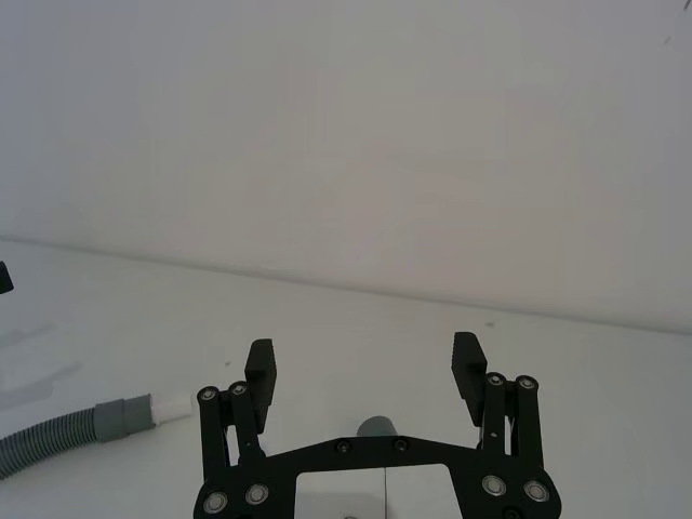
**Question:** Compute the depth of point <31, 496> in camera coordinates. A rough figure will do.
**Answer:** ~27 centimetres.

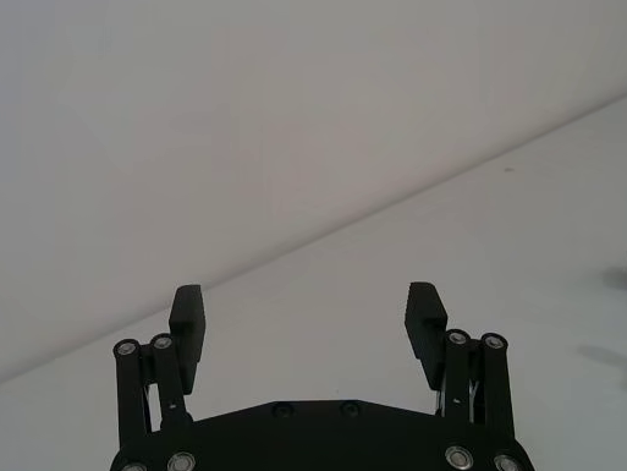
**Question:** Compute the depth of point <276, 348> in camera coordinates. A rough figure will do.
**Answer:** ~36 centimetres.

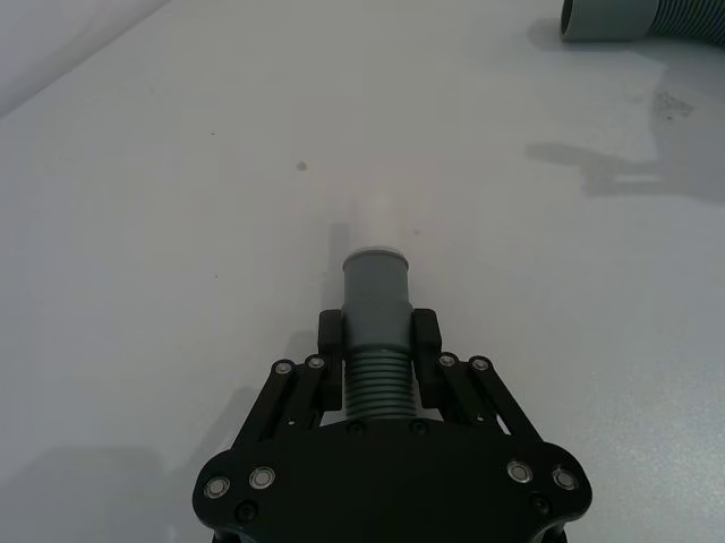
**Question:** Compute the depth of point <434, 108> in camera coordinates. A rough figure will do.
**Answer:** ~24 centimetres.

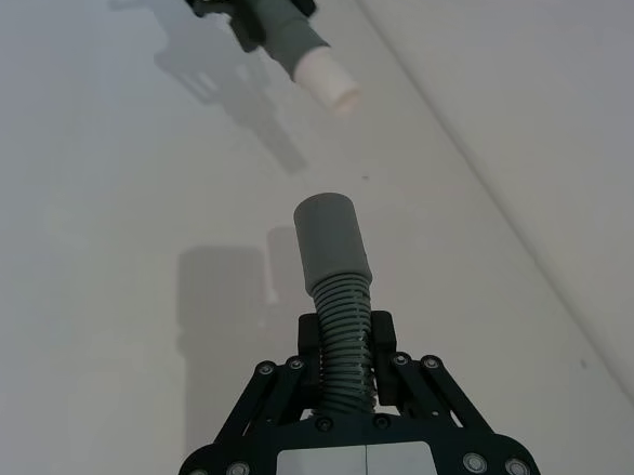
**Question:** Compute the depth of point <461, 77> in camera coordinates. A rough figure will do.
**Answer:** ~46 centimetres.

